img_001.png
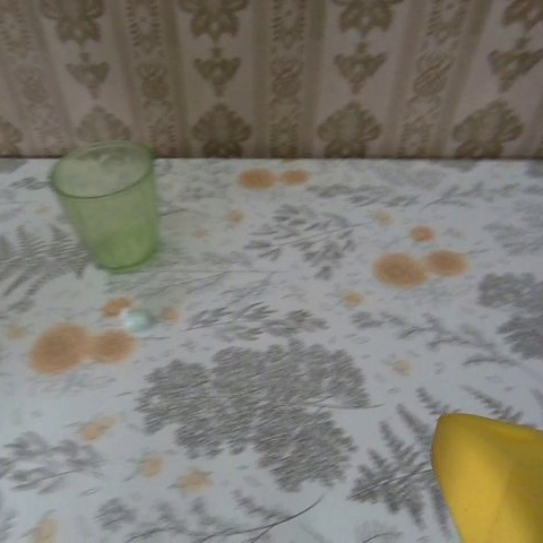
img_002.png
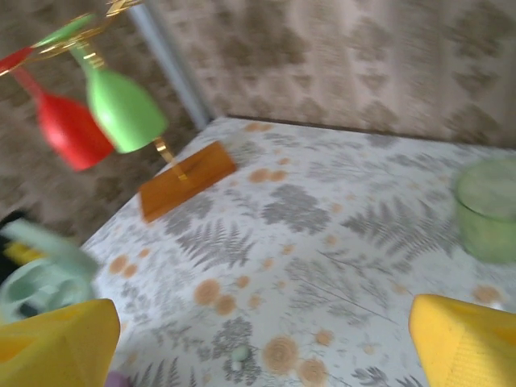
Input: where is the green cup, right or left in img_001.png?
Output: left
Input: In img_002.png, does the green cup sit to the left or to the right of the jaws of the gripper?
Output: right
